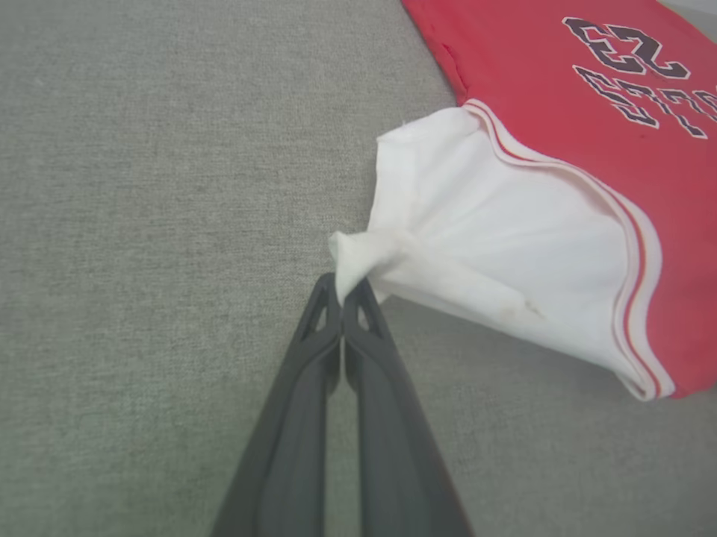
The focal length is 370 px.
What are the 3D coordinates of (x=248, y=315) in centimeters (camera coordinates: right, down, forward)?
(-4.3, 1.8, 14.1)

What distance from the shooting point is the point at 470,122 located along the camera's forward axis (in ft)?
0.616

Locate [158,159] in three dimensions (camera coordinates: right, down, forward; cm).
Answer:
(-9.1, -4.9, 16.2)

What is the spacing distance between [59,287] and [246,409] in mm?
86

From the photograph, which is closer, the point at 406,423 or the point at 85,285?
the point at 406,423

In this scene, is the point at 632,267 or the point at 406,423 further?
the point at 632,267

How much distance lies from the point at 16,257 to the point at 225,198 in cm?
8.3

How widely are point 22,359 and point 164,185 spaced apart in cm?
8.3

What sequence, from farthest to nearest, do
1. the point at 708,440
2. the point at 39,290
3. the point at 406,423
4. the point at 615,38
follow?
1. the point at 615,38
2. the point at 708,440
3. the point at 39,290
4. the point at 406,423

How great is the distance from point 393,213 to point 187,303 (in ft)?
0.293

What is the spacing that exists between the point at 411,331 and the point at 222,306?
0.076 meters

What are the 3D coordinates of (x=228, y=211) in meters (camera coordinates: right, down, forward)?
(-0.056, -0.025, 0.156)

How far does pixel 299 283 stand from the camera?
14.9cm

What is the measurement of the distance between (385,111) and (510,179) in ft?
0.252

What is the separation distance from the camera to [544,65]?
243mm

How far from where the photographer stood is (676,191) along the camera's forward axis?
0.659 ft

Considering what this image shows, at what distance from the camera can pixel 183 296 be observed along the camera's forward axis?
0.140m

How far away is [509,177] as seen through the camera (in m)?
0.174

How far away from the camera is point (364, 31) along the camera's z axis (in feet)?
0.761

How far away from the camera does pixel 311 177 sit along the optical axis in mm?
170

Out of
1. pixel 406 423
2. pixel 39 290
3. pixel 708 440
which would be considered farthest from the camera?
pixel 708 440

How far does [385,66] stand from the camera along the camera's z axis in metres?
0.217

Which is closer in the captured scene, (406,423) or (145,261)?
(406,423)
